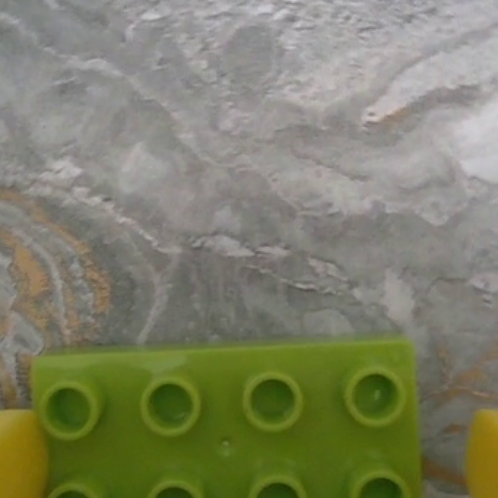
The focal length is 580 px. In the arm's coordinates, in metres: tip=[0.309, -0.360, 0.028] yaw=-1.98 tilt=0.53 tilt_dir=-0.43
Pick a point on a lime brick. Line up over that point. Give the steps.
Lime brick: pixel (227, 438)
Where the gripper would land: (253, 442)
Error right in the picture ≈ -0.004 m
Error up in the picture ≈ 0.000 m
Picture right, in the arm's axes = (cos(yaw), sin(yaw)) = (cos(-1.98), sin(-1.98)) = (-0.398, -0.917)
Picture up, in the arm's axes = (-sin(yaw), cos(yaw)) = (0.917, -0.398)
Move = error right × picture right + error up × picture up = -0.004 × (-0.398, -0.917) + 0.000 × (0.917, -0.398) = (0.002, 0.004) m
Target = tip + move = (0.309, -0.360) + (0.002, 0.004) = (0.311, -0.356) m
Distance to move = √(0.002² + 0.004²) = 0.004 m
Lined up before moving (within 0.02 m)? 0.004 < 0.02, so yes
